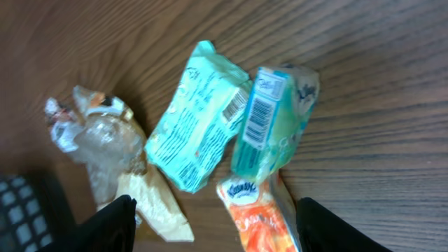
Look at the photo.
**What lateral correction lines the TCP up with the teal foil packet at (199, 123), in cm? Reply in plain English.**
The left-right offset of the teal foil packet at (199, 123) with respect to the end effector is 2.0 centimeters to the left.

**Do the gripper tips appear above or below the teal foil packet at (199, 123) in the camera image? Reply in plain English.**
In the camera image, the gripper tips are below the teal foil packet at (199, 123).

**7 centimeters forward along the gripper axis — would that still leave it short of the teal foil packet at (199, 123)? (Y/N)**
Y

